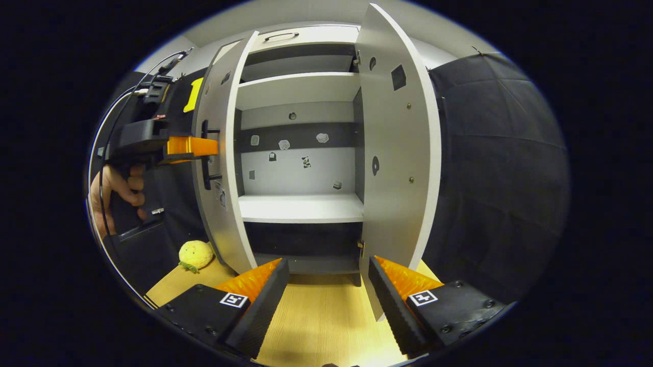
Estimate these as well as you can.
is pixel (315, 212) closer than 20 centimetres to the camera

no

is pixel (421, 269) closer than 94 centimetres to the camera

yes

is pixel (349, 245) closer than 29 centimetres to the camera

no

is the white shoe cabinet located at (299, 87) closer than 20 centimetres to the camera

no

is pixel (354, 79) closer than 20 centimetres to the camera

no

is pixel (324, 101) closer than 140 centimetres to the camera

yes

